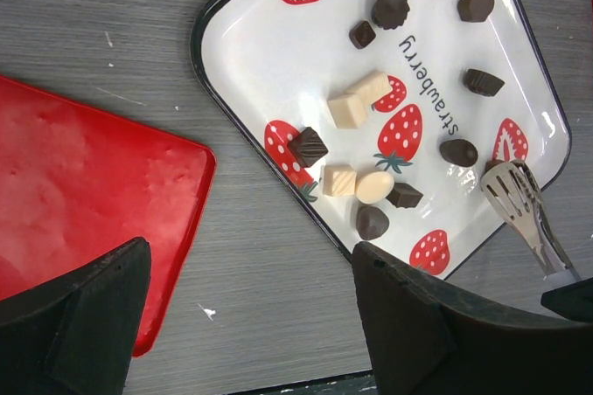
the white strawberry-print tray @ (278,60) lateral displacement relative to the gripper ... Right 2.1 centimetres
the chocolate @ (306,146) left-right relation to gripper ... Right
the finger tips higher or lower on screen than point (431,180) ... Lower
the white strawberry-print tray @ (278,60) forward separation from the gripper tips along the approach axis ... 19.9 centimetres
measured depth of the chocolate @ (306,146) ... 31.9 centimetres
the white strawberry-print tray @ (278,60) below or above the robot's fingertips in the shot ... Above
